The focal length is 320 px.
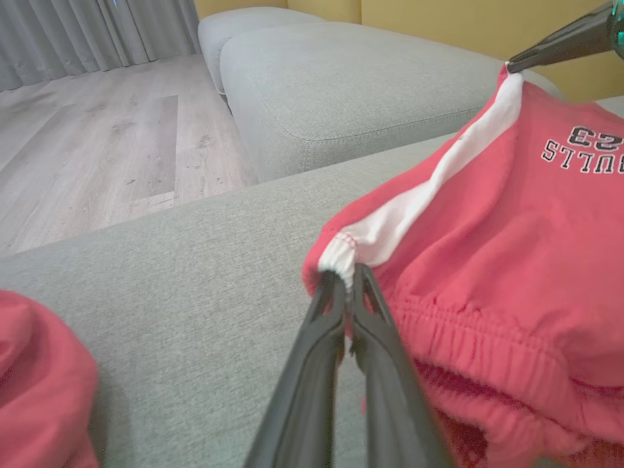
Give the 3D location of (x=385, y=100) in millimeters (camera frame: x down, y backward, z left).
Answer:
(-211, -500, -117)

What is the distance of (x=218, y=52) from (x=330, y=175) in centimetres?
145.2

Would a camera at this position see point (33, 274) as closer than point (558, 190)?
No

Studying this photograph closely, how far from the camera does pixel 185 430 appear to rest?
12.6 cm

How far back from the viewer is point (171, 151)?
132.1 cm

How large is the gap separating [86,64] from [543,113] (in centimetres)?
355.2

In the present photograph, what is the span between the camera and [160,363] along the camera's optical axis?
0.501 feet

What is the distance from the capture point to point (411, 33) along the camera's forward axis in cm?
103.0

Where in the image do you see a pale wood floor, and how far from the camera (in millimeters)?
(60, 162), 1377 millimeters

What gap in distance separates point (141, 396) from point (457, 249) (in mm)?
154

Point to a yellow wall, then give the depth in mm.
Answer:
[437,19], 894 mm

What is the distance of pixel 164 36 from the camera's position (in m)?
2.885

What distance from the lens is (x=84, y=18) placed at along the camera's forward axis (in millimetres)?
2655

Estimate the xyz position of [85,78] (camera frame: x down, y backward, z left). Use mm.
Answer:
(-1207, -2648, 1756)

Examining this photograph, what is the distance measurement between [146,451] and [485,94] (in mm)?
611

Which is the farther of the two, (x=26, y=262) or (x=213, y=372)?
(x=26, y=262)

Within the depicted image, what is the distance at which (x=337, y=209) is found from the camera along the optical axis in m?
0.234

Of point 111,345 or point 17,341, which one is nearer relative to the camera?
point 17,341

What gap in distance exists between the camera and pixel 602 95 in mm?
536
